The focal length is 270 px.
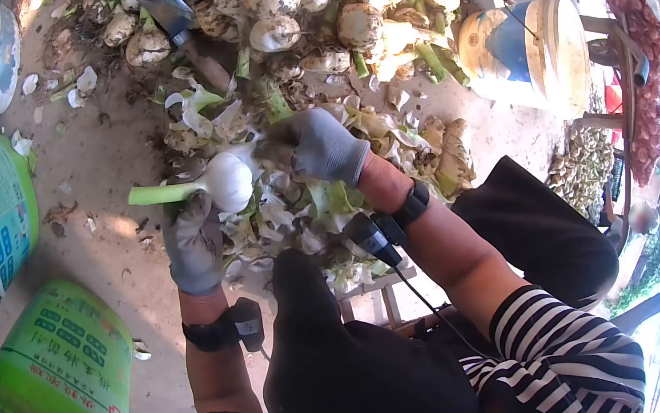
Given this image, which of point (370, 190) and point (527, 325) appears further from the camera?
point (370, 190)

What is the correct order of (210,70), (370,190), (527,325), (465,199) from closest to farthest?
(527,325)
(370,190)
(210,70)
(465,199)

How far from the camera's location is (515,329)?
18.7 centimetres

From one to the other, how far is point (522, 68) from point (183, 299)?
645 millimetres

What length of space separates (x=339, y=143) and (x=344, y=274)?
32.8 centimetres

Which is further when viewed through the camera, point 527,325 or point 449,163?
point 449,163

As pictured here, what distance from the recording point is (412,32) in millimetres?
326

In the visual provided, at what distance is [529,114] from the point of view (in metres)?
0.691

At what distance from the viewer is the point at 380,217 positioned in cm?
29.0

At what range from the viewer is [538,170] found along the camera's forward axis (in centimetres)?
82.7

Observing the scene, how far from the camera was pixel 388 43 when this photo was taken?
33.4 centimetres

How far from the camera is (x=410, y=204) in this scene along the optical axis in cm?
28.1

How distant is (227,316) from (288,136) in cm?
21.3

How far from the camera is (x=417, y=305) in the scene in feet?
2.453

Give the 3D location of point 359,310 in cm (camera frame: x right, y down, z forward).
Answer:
(7.2, 26.1, 64.5)

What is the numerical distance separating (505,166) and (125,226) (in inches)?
28.04

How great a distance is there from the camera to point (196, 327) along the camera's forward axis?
0.265 meters

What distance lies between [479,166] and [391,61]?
1.436 feet

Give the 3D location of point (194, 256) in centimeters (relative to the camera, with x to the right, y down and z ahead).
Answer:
(-13.6, 5.2, 24.8)

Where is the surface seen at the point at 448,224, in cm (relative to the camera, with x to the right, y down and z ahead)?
(12.9, 2.2, 28.0)

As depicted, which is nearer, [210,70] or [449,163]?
[210,70]

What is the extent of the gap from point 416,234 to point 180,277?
261 mm

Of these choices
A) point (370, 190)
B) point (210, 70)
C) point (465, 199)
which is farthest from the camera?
point (465, 199)
